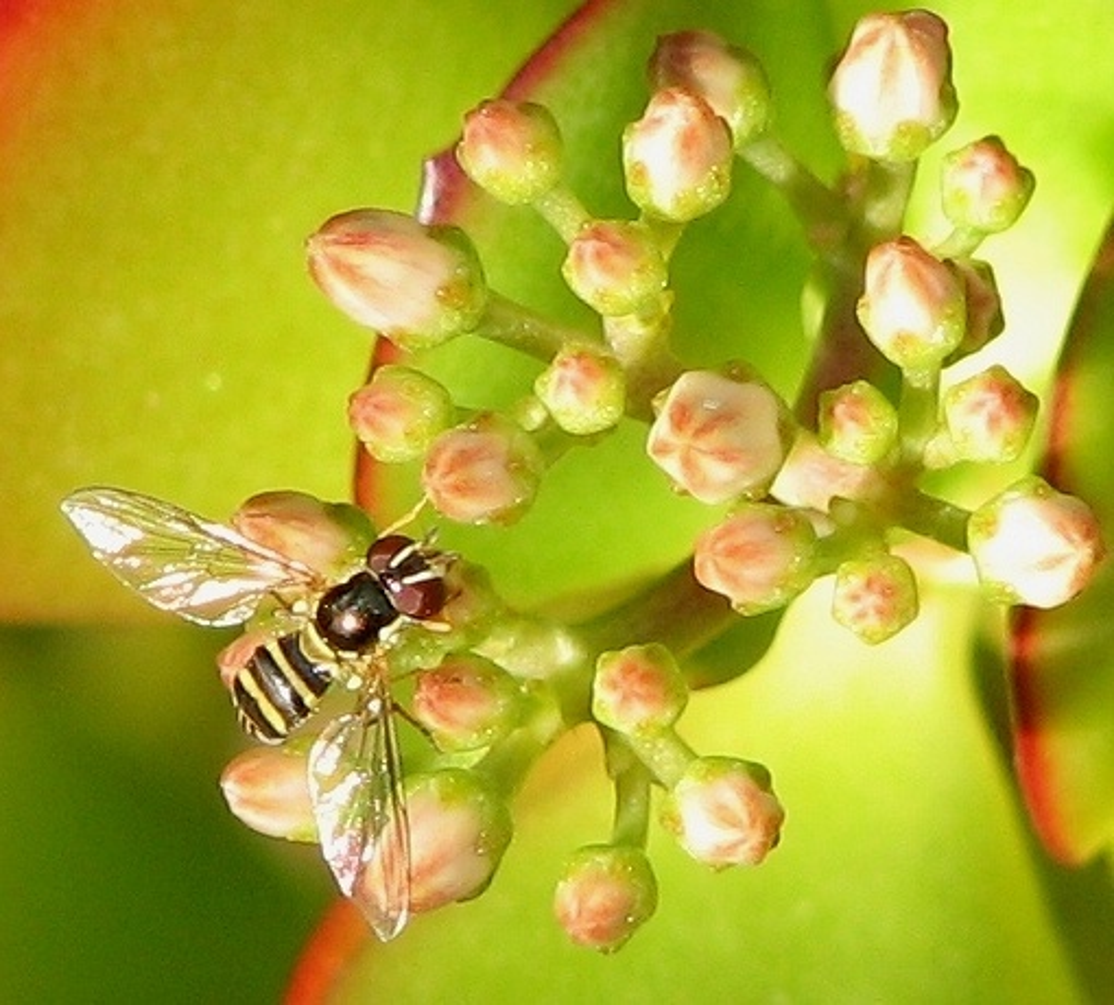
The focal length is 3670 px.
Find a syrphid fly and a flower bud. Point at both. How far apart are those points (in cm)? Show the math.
Syrphid fly: at (293, 663), depth ≈ 8.3 cm
Flower bud: at (400, 276), depth ≈ 7.9 cm
Difference across the image ≈ 0.9 cm
Depth difference = 8.3 − 7.9 = 0.4 cm
Total distance = √(difference across the image² + depth difference²) = √(0.9² + 0.4²) = 1.0 cm
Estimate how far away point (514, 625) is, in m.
0.079
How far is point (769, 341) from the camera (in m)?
0.089
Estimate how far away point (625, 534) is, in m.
0.089
